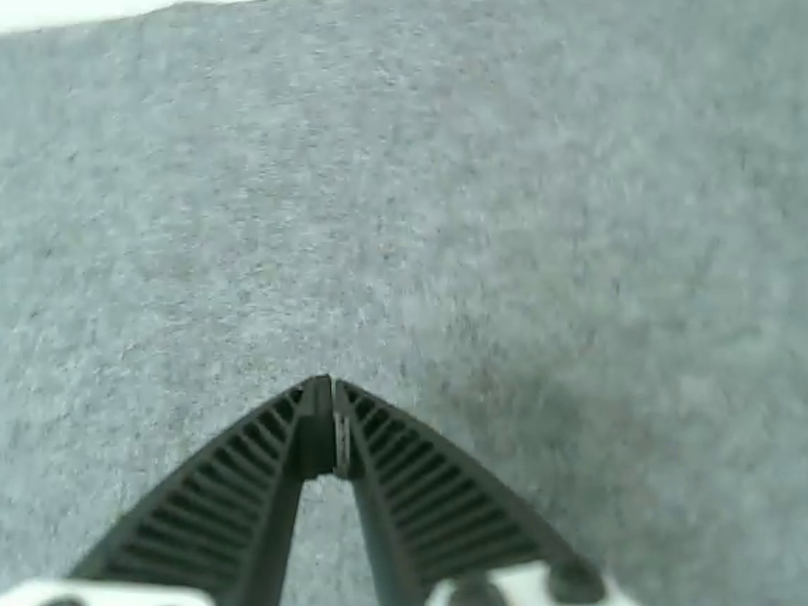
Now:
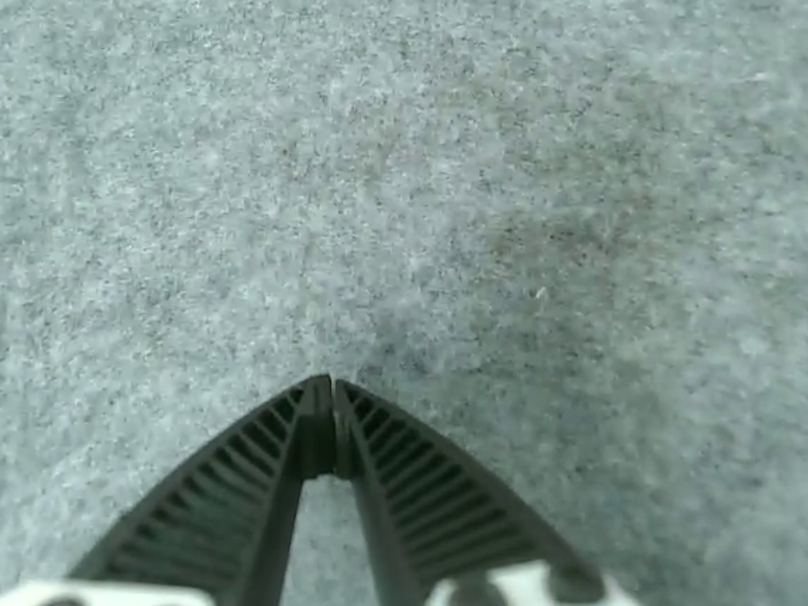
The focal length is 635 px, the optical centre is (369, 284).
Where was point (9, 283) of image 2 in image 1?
hidden
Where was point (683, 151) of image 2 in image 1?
[591, 442]
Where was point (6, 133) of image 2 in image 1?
[136, 434]
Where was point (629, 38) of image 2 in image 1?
[551, 361]
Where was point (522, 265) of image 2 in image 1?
hidden
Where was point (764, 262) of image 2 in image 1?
[651, 524]
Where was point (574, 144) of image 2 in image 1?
[519, 438]
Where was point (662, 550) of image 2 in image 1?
out of view
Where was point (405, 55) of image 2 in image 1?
[404, 374]
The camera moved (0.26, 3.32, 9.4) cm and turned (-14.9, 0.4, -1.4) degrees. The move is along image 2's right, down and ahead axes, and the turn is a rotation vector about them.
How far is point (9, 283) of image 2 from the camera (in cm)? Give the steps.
Same point in image 1: hidden, so can't triangulate
Estimated depth ≈ 17.2 cm
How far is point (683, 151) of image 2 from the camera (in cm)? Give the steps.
Same point in image 1: (591, 442)
Lens distortion: small
With the camera's turn undone = (591, 442) rotated by (14.9, -0.4, 1.4) degrees = (578, 279)
Disparity in y = 279 - 151 = 128 px
Pixels from centre = 279 - 284 = -5 px
Depth = (focal length · move down - pixels from centre · move ahead) / disparity = (635 · 3.32 - (-5) · 9.4) / 128 = (2108.2 - (-47)) / 128 = 2155.2 / 128 = 16.8 cm
